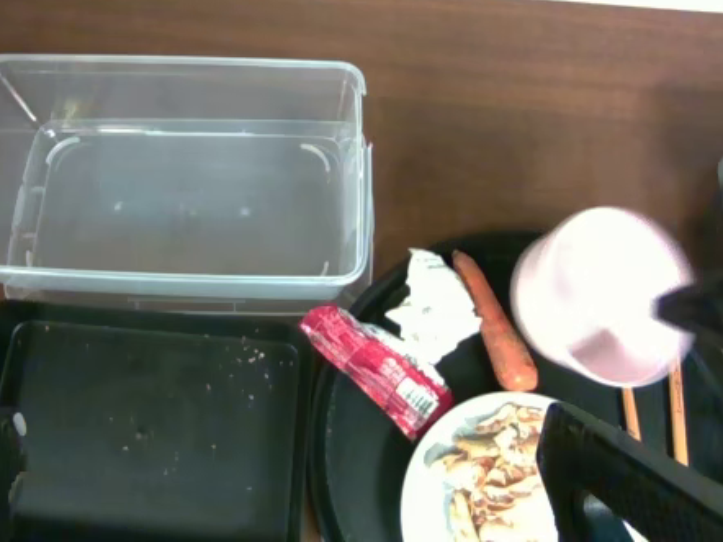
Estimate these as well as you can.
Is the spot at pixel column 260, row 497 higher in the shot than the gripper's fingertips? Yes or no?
No.
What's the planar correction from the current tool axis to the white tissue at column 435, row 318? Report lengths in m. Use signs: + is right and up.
[0.124, -0.172]
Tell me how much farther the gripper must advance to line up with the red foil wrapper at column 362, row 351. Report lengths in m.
0.272
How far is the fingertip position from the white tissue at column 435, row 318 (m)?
0.365
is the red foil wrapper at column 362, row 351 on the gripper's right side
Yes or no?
Yes.
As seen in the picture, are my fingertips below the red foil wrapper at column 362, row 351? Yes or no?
Yes.
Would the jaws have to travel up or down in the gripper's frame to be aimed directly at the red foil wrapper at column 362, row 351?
down
